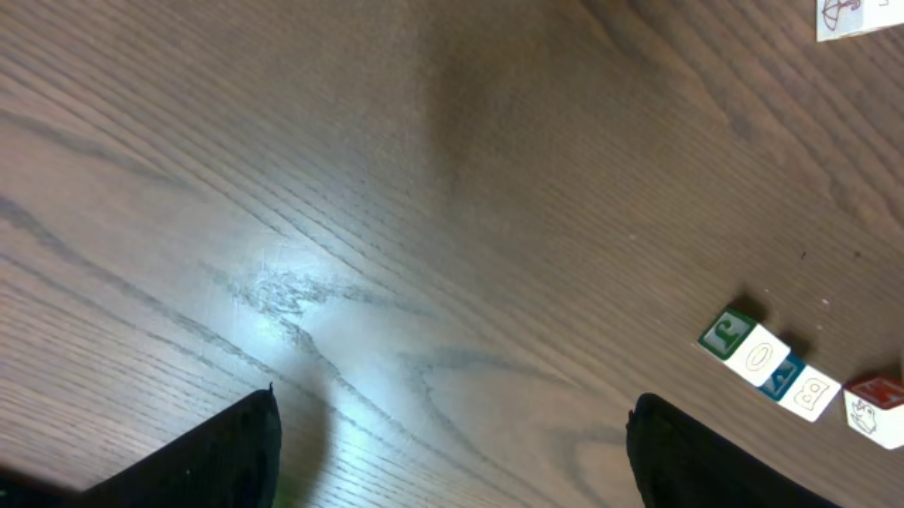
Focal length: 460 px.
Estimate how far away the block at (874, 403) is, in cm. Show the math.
True size ≈ 4.2 cm
Opposite edges: (874, 377), (874, 440)
Apparent size = 440 − 377 = 63 px
Depth = focal length × true size ÷ apparent size = 460 × 4.2 ÷ 63 = 30.7 cm
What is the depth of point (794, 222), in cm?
28.5
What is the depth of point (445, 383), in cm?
28.3
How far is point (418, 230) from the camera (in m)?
0.26
